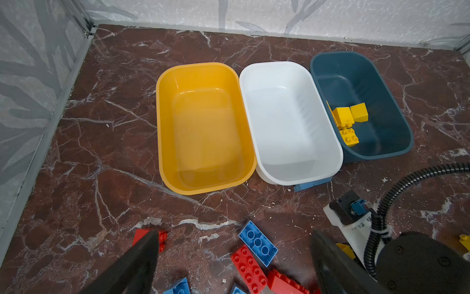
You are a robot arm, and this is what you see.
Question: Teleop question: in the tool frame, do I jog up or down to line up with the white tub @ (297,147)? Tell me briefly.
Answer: Move the gripper down.

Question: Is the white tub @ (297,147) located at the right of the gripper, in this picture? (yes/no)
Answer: yes

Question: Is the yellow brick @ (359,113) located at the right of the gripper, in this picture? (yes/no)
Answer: yes

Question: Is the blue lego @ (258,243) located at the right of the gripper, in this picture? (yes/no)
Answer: yes

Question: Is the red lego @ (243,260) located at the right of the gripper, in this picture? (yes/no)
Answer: yes

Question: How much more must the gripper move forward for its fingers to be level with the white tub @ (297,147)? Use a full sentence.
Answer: Only counting the approach direction, the white tub @ (297,147) is forward of the fingertip plane by 26.2 centimetres.

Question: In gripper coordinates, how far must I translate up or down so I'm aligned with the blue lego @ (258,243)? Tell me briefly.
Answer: Shift 17.7 centimetres down.

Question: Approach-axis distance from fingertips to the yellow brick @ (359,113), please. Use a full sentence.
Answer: The forward distance from the fingertips along the gripper's axis to the yellow brick @ (359,113) is 30.9 centimetres.

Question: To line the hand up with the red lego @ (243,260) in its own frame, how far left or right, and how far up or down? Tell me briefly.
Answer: You'd move 1.8 centimetres right and 19.0 centimetres down.

